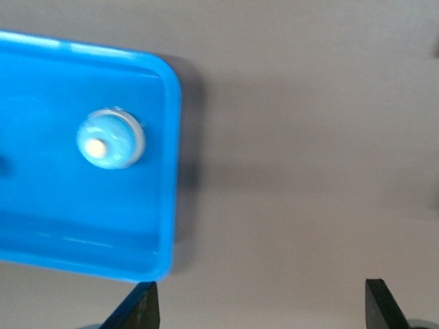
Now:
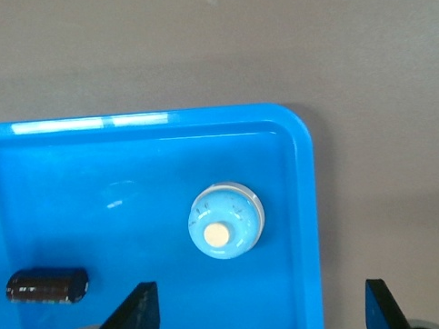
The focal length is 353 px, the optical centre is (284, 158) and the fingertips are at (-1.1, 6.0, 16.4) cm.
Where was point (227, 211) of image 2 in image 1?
[108, 132]
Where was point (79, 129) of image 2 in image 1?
out of view
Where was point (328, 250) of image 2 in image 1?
[191, 180]
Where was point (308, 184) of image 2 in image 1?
[173, 124]
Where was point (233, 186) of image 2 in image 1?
[119, 114]
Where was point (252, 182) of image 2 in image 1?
[137, 113]
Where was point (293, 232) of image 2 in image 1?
[163, 159]
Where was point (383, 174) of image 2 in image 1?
[242, 129]
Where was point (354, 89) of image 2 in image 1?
[229, 56]
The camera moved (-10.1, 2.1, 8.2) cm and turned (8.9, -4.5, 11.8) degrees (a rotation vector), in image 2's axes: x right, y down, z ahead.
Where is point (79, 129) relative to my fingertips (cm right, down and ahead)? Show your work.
Match in image 1: out of view, so can't triangulate
Depth ~ 28.1 cm
Right of the camera ~ -16.5 cm
Down from the camera ~ -2.3 cm
Offset = (right, down, depth) - fingertips = (-16.5, -2.3, 28.1) - (-1.1, 6.0, 16.4) = (-15.4, -8.3, 11.7) cm
If I closed now, would that point be between the fingertips? no
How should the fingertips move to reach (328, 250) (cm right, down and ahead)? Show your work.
Match in image 1: (191, 180)
Lens distortion: small
Corrected for the turn = (191, 180) rotated by (-8.9, 4.5, -11.8) degrees = (230, 251)
Shift in x = 230 - 328 = -98 px
Pixels from centre = 230 - 284 = -54 px
Depth = (focal length * move right - pixels from centre * move ahead) / shift = (353 * (-10.1) - (-54) * 8.2) / (-98) = (-3565.3 - (-442.8)) / (-98) = -3122.5 / (-98) = 31.9 cm
Right of the camera = (x - centre x) * depth / focal length = (328 - 284) * 31.9 / 353 = 4.0 cm
Down from the camera = (y - centre y) * depth / focal length = (250 - 158) * 31.9 / 353 = 8.3 cm
Offset = (right, down, depth) - fingertips = (4.0, 8.3, 31.9) - (-1.1, 6.0, 16.4) = (5.1, 2.3, 15.5) cm
If I closed now, would that point be between the fingertips? no
